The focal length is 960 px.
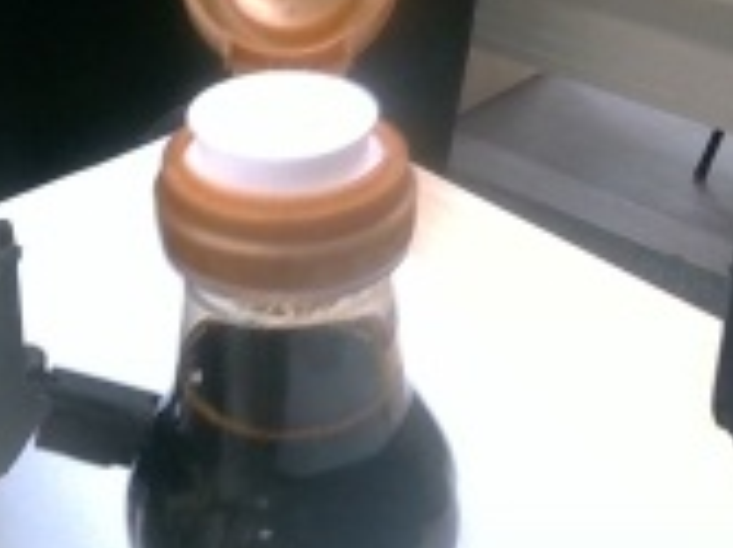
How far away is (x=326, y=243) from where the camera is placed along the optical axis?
13.5 centimetres

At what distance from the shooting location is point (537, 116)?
7.049ft

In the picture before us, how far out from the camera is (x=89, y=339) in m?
0.46

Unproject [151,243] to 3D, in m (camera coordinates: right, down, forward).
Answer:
(-0.120, -0.017, 0.522)

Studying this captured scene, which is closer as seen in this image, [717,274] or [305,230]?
[305,230]

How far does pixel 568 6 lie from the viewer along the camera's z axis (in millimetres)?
1636

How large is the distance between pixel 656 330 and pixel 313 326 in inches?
15.39

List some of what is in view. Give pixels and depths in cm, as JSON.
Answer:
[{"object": "white pour spout", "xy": [283, 129], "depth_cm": 13.9}]

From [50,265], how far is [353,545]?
0.38 metres

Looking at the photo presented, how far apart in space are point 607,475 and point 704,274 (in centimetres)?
136.6

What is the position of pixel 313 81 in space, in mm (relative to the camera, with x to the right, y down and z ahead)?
(-9, -32, 154)

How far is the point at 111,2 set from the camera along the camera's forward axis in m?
1.40

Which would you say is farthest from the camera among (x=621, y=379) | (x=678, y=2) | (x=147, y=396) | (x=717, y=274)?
(x=717, y=274)

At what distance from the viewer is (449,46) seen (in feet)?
4.90

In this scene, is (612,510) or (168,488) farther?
(612,510)

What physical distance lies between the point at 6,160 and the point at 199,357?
1.36 meters

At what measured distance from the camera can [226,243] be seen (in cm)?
13.4

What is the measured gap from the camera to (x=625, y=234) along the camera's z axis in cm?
176.6
